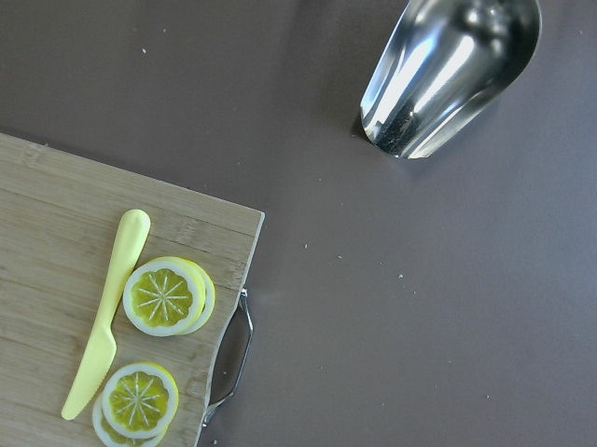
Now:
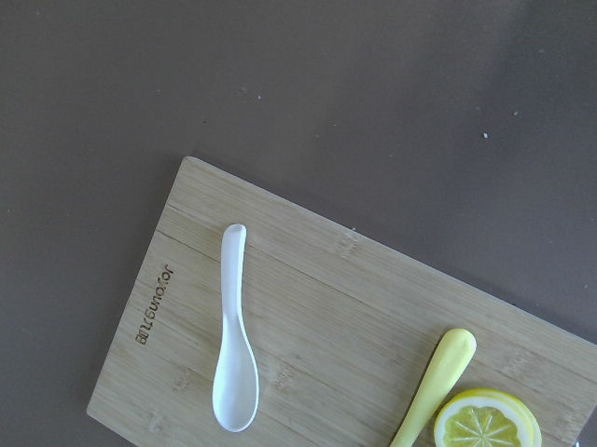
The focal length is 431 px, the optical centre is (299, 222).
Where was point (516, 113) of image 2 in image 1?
[164, 29]
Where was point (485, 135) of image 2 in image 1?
[144, 50]
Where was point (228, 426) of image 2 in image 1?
out of view
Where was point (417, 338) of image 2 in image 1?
[104, 227]
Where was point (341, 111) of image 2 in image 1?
[21, 42]
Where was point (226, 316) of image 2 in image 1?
out of view
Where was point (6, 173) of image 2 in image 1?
out of view
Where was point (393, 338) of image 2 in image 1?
[84, 231]
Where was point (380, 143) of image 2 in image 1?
[58, 66]
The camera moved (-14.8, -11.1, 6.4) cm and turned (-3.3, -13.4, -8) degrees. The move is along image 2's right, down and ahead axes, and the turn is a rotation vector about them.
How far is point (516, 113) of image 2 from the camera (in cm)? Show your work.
In image 1: (164, 29)
Lens distortion: small
Corrected for the turn = (164, 29) rotated by (3.3, 13.4, 8) degrees = (296, -4)
Shift in x = 296 - 516 = -220 px
Pixels from centre = 296 - 299 = -3 px
Depth = (focal length * move right - pixels from centre * move ahead) / shift = (431 * (-14.8) - (-3) * 6.4) / (-220) = (-6378.8 - (-19.2)) / (-220) = -6359.6 / (-220) = 28.9 cm
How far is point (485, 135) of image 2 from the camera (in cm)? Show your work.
In image 1: (144, 50)
Lens distortion: small
Corrected for the turn = (144, 50) rotated by (3.3, 13.4, 8) degrees = (274, 17)
Shift in x = 274 - 485 = -211 px
Pixels from centre = 274 - 299 = -25 px
Depth = (focal length * move right - pixels from centre * move ahead) / shift = (431 * (-14.8) - (-25) * 6.4) / (-211) = (-6378.8 - (-160)) / (-211) = -6218.8 / (-211) = 29.5 cm
